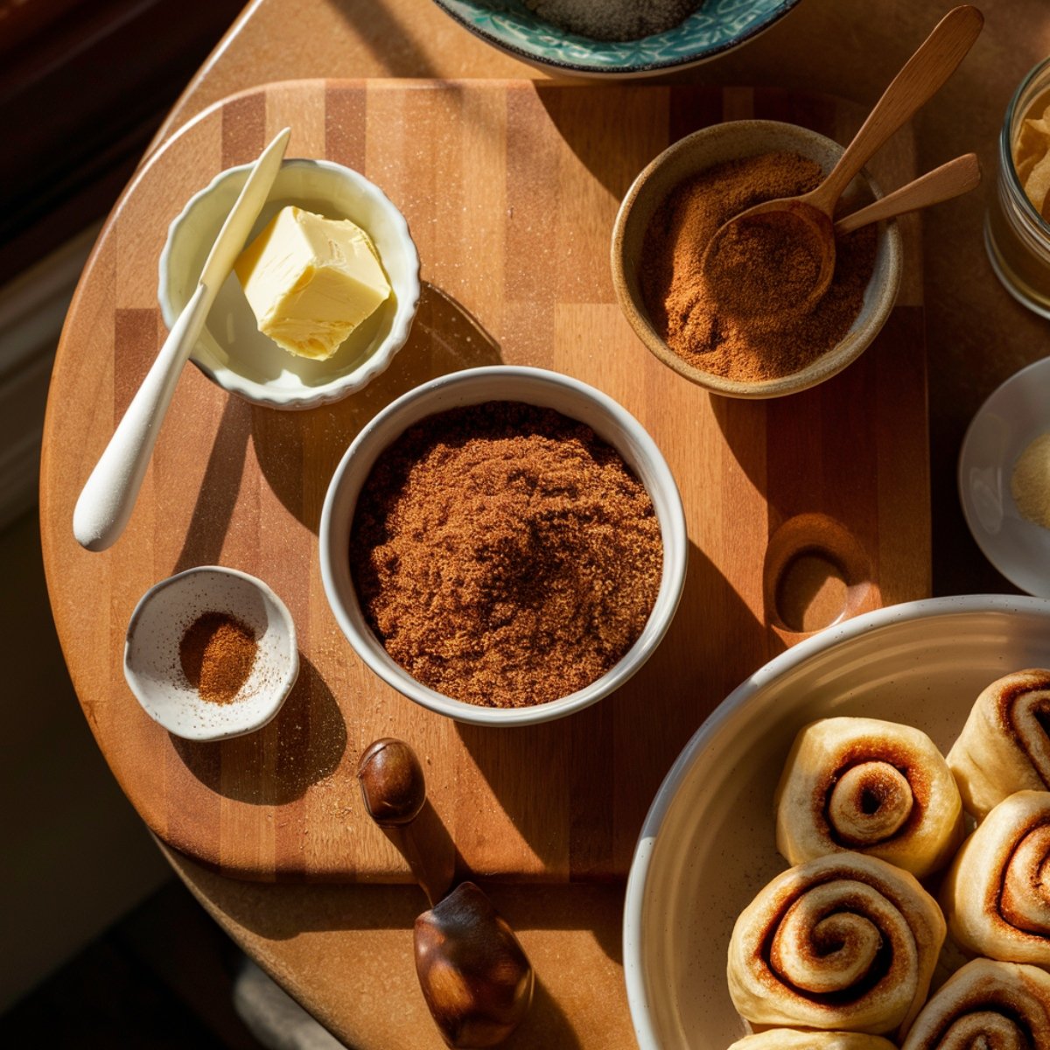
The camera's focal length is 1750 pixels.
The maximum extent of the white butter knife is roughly 0.166m.
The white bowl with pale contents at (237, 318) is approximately 0.092m in width.
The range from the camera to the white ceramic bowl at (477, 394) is 0.611m.
